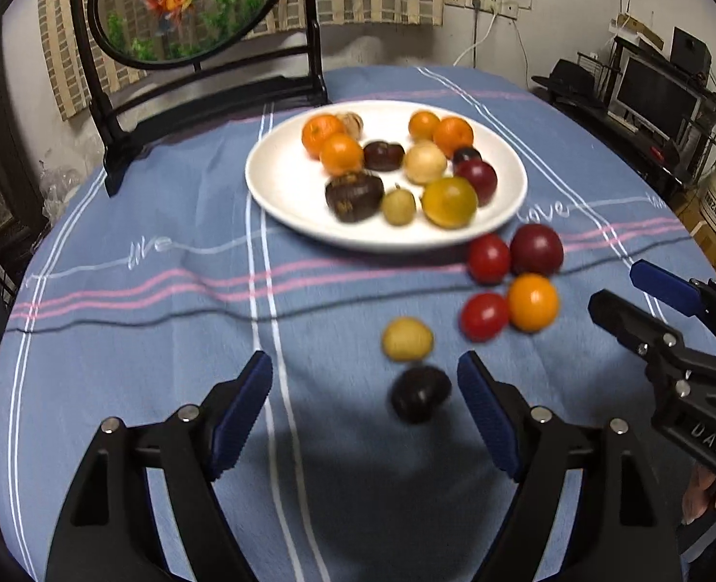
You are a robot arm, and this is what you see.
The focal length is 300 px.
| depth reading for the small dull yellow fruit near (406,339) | 0.153 m |
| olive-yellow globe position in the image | (449,202) |
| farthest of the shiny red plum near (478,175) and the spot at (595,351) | the shiny red plum near (478,175) |
